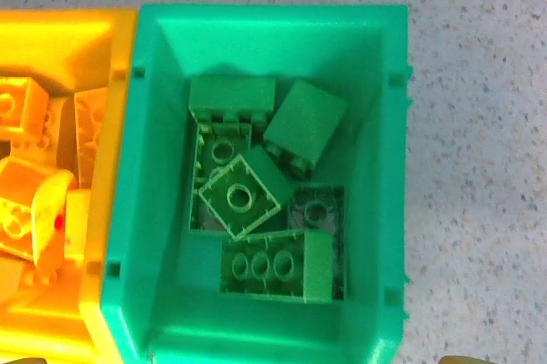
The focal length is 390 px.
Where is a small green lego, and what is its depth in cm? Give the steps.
Position in the image: (220, 98)
Opposite edges: (189, 100), (274, 104)
Apparent size = sqrt((274 - 189)**2 + (104 - 100)**2) = 85 px
Actual size ~ 4.7 cm
Distance = focal length * actual size / apparent size = 390 * 4.7 / 85 = 21.6 cm
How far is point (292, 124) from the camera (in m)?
0.208
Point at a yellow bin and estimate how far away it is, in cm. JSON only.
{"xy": [73, 51], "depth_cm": 20.3}
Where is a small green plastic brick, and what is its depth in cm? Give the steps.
Position in the image: (249, 191)
Opposite edges: (216, 216), (277, 168)
Apparent size = sqrt((277 - 216)**2 + (216 - 168)**2) = 78 px
Actual size ~ 4.0 cm
Distance = focal length * actual size / apparent size = 390 * 4.0 / 78 = 20.0 cm
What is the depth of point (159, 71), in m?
0.183
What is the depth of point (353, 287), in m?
0.192
